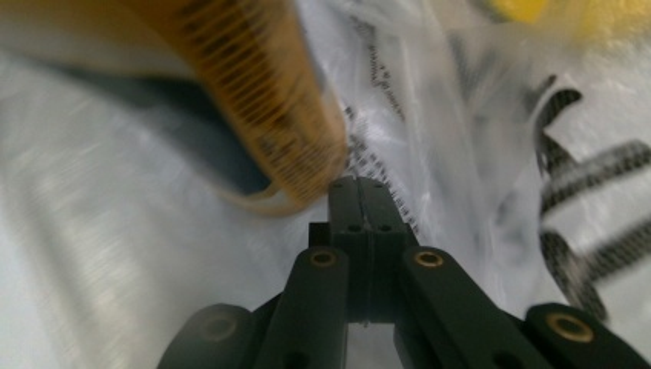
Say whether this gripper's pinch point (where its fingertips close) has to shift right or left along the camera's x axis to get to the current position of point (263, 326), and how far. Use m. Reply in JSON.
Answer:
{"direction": "left", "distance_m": 0.020}

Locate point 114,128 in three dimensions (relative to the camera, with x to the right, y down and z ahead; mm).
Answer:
(-103, -27, 162)

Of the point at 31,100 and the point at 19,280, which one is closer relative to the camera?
the point at 19,280

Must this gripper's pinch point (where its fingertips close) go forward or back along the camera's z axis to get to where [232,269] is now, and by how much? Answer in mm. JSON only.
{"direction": "forward", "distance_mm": 22}

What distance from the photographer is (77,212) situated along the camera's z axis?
0.153m

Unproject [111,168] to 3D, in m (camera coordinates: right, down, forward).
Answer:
(-0.101, -0.007, 0.157)

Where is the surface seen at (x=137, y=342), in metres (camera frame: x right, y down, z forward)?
(-0.075, 0.063, 0.132)

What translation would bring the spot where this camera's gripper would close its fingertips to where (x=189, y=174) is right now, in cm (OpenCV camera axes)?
(-6.9, -1.1, 3.7)

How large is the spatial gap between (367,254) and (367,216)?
11 mm

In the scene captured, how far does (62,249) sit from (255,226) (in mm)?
92

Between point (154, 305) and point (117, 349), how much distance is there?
22 mm

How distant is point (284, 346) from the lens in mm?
48

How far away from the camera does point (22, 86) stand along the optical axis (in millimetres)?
179

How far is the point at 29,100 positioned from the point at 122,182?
0.079 m

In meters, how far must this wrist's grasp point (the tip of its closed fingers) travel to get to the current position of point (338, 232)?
0.034

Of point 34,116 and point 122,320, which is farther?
point 34,116

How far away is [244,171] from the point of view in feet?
0.338

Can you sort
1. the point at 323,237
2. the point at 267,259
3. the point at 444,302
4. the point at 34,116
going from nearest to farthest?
1. the point at 444,302
2. the point at 323,237
3. the point at 267,259
4. the point at 34,116

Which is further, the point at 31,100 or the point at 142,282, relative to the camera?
the point at 31,100

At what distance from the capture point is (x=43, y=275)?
0.145 meters

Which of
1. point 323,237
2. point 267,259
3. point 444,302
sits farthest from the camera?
point 267,259

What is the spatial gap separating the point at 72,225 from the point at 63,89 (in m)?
0.075

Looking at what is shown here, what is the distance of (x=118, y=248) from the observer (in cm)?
14.5

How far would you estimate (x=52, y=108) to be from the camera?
17.2 cm

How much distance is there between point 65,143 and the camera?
16.5cm

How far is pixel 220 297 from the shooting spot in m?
0.132

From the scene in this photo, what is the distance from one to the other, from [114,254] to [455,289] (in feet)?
0.470
